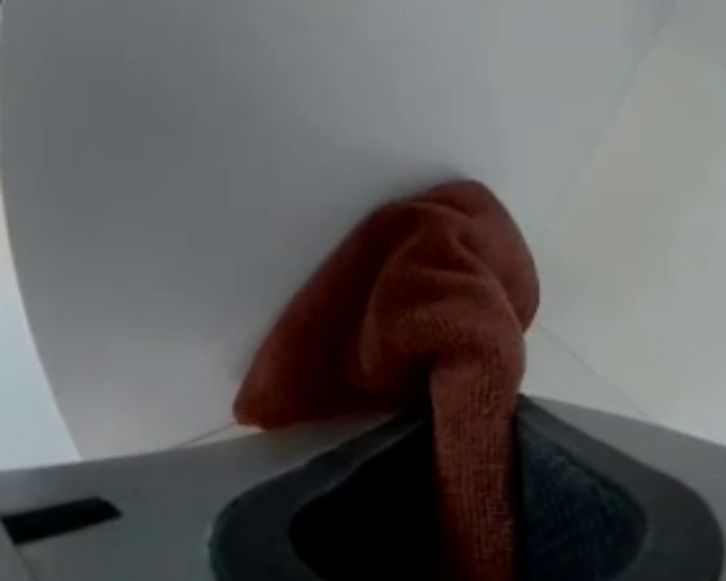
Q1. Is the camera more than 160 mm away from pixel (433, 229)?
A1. no

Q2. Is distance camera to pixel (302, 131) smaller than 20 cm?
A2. yes

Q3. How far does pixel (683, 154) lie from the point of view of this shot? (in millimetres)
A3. The depth is 147 mm.

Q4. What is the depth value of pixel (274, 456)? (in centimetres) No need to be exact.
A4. 8 cm or so.

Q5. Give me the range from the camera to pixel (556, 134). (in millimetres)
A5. About 146 mm from the camera.

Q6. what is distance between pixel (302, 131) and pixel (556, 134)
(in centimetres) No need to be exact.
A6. 12 cm or so.

